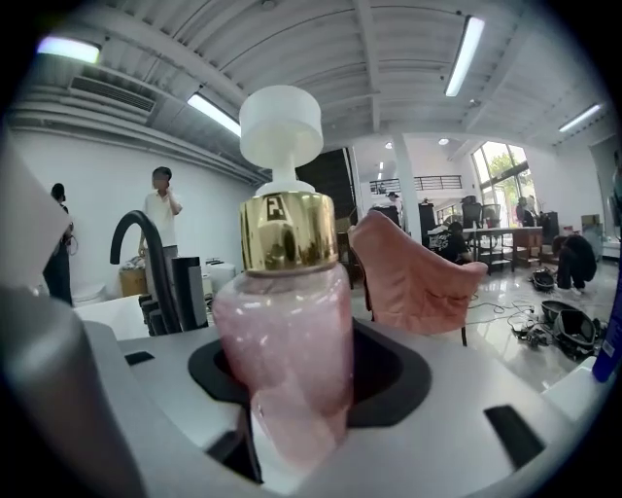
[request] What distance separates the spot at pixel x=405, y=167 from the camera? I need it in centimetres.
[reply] About 215.6 cm.
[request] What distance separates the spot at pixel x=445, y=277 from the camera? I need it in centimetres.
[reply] About 51.3 cm.
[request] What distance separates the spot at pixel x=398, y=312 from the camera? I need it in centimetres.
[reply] About 61.0 cm.
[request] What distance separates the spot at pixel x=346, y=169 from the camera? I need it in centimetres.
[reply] About 331.8 cm.
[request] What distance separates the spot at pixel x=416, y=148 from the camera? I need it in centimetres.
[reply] About 429.7 cm.
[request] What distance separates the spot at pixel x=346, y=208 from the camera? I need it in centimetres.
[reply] About 414.8 cm.
